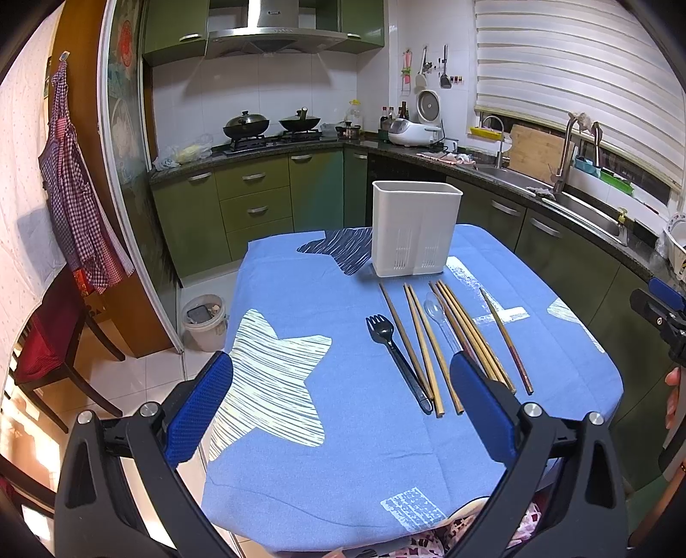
Seen from the camera, the blue tablecloth at pixel (299, 265) lies at a depth of 0.508 m.
Relative to the camera, the wooden chopsticks at pixel (422, 343) sit at a depth of 0.340 m.
The wooden chopsticks at pixel (422, 343) lie at a distance from the point at (149, 233) of about 1.434 m.
From the lens, the black fork at pixel (396, 357) is about 0.324 m away.
The distance from the camera to the point at (148, 106) is 1.152 m.
Judging by eye, the point at (387, 142) is 1.676 m from the camera.
Looking through the camera, the point at (175, 215) is about 1.352 m away.
